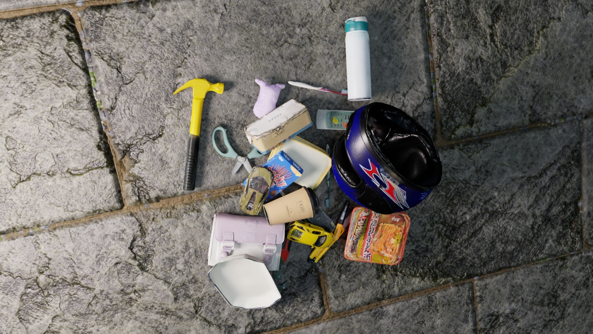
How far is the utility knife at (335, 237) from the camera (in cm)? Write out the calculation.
Edges: (350, 213), (311, 262)
True span across the line of sight ≈ 18.6 cm
Span in pixels = √((350 - 311)² + (262 - 213)²) = 63 px
Focal length ≈ 430 px
Depth = focal length · true span / span in pixels = 430 · 18.6 / 63 = 127.0 cm
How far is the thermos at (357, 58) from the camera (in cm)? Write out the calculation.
Edges: (356, 16), (360, 101)
True span across the line of sight ≈ 23.2 cm
Span in pixels = √((360 - 356)² + (101 - 16)²) = 85 px
Depth = focal length · true span / span in pixels = 430 · 23.2 / 85 = 117.4 cm
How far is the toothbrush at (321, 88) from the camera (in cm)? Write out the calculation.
Edges: (288, 83), (347, 92)
True span across the line of sight ≈ 16.7 cm
Span in pixels = √((347 - 288)² + (92 - 83)²) = 60 px
Depth = focal length · true span / span in pixels = 430 · 16.7 / 60 = 119.7 cm
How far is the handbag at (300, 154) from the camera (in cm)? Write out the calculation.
Edges: (278, 144), (324, 178)
True span across the line of sight ≈ 16.0 cm
Span in pixels = √((324 - 278)² + (178 - 144)²) = 57 px
Depth = focal length · true span / span in pixels = 430 · 16.0 / 57 = 120.7 cm
